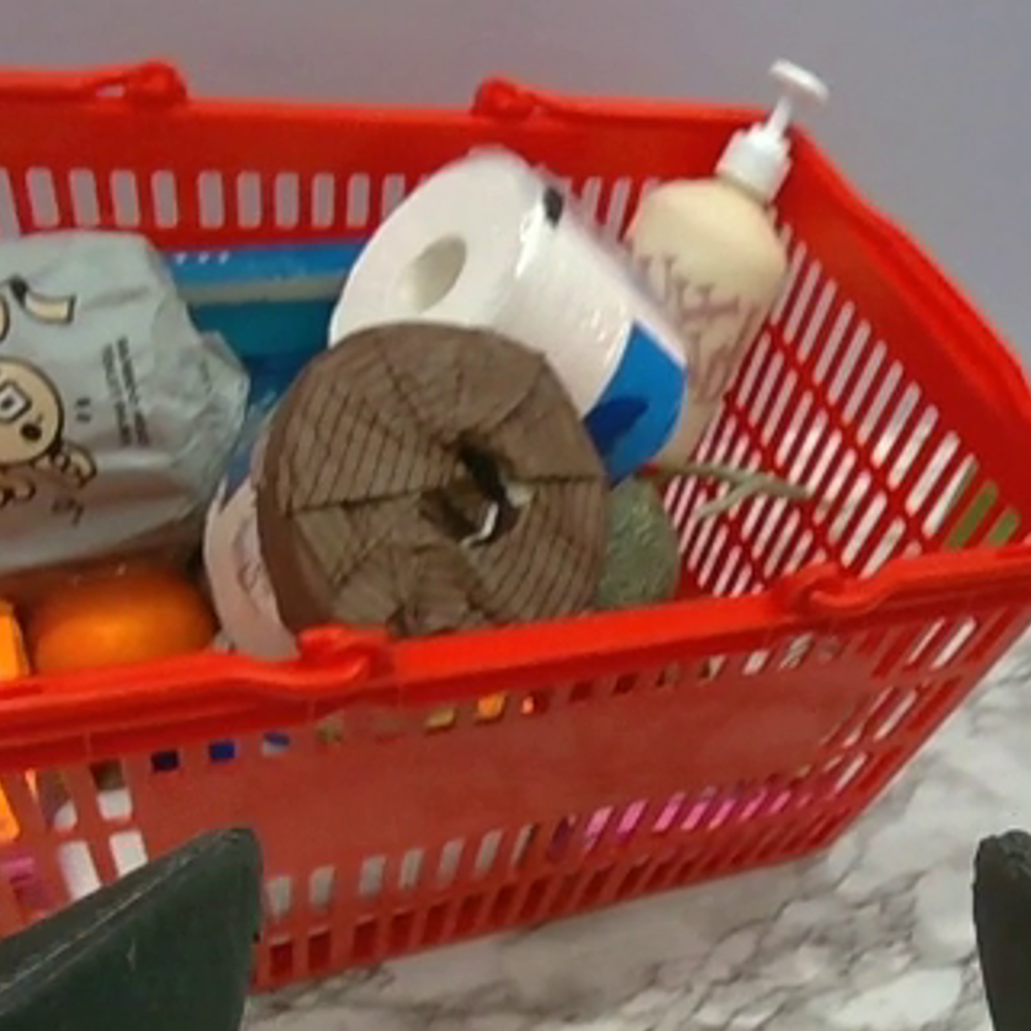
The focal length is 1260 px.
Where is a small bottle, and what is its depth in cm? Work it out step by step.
Pixel: (708, 245)
Edges: (630, 228), (782, 279)
Apparent size = sqrt((782 - 630)^2 + (279 - 228)^2) = 160 px
Physical size: about 7.4 cm
Depth = focal length * physical size / apparent size = 1260 * 7.4 / 160 = 58.3 cm
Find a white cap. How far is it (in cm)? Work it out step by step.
Pixel: (759, 155)
Edges: (742, 186), (806, 70)
Apparent size = sqrt((806 - 742)^2 + (186 - 70)^2) = 132 px
Physical size: about 5.7 cm
Depth = focal length * physical size / apparent size = 1260 * 5.7 / 132 = 54.4 cm
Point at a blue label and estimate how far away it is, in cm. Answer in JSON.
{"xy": [637, 412], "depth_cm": 52.2}
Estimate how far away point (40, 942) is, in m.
0.107
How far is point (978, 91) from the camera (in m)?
0.711
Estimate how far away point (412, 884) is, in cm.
48.3
